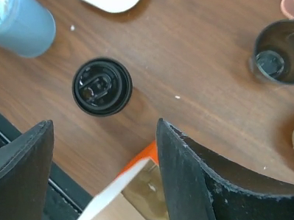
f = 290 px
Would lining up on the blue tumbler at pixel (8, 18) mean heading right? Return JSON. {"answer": false}
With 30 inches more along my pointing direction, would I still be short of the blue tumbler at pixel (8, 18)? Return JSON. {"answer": false}
